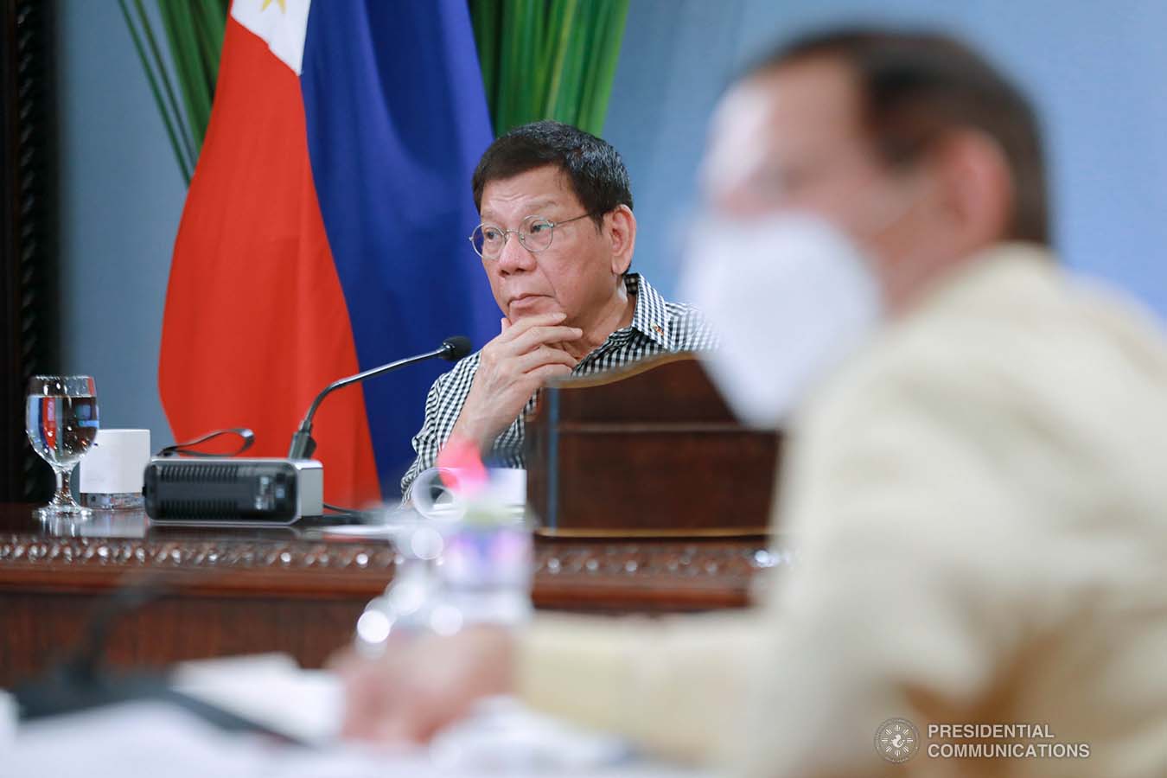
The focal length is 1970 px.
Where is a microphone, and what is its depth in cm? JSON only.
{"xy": [305, 430], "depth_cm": 211.5}
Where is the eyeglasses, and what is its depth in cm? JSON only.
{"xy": [526, 233], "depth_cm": 269.3}
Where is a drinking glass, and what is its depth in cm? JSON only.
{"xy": [60, 431], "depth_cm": 219.4}
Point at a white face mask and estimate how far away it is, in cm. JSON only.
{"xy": [777, 308], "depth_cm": 125.6}
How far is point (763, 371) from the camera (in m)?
1.269
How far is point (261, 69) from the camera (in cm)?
276.7
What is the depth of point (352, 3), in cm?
277.7
